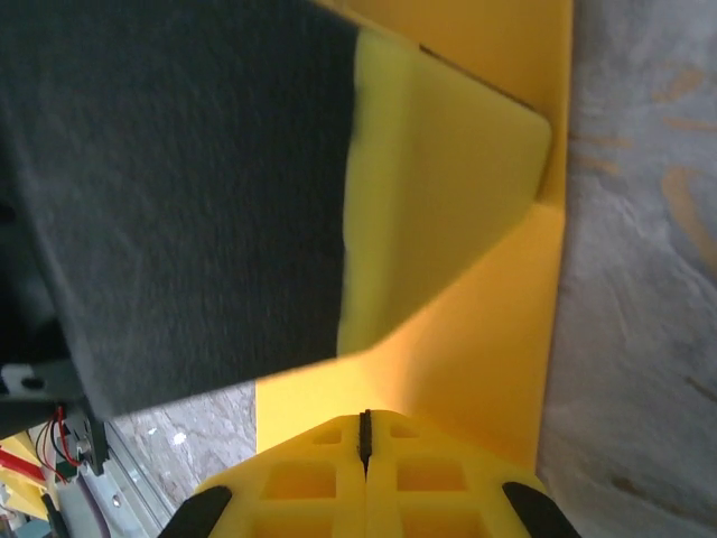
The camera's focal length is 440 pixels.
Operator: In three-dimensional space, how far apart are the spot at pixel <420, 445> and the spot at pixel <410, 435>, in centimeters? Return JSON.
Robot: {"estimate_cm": 0.5}
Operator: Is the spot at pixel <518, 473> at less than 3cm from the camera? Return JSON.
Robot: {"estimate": false}
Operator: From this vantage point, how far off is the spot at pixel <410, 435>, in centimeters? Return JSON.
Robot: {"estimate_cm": 7.9}
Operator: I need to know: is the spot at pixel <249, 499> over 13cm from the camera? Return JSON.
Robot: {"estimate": false}
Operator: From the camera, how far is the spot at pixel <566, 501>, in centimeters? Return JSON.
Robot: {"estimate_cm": 8.0}
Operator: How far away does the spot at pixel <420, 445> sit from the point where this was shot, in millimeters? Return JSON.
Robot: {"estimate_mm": 74}
